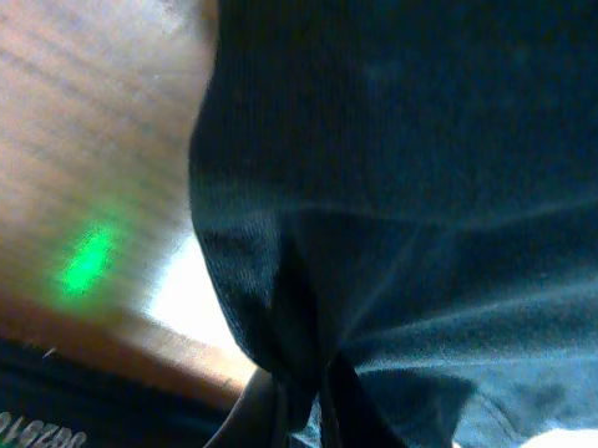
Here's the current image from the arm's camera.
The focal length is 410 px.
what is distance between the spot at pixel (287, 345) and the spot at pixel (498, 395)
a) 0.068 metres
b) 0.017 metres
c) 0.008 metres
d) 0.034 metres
a
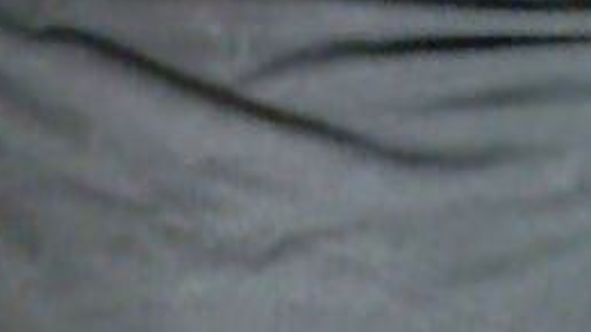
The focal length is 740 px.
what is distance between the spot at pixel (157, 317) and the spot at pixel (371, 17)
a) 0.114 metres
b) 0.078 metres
a
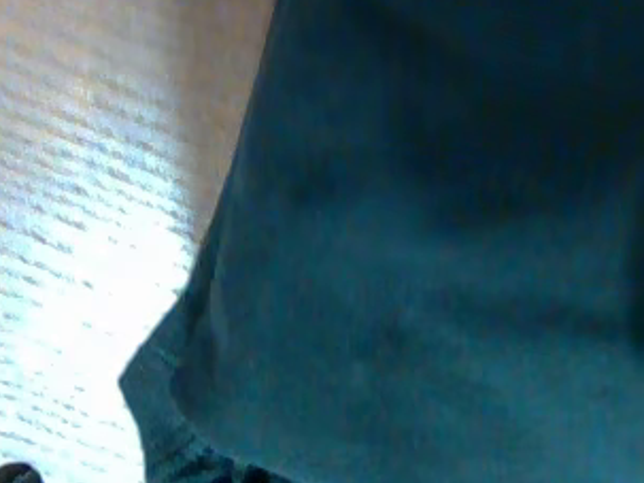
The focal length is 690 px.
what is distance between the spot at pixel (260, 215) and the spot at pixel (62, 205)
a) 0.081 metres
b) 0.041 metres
b
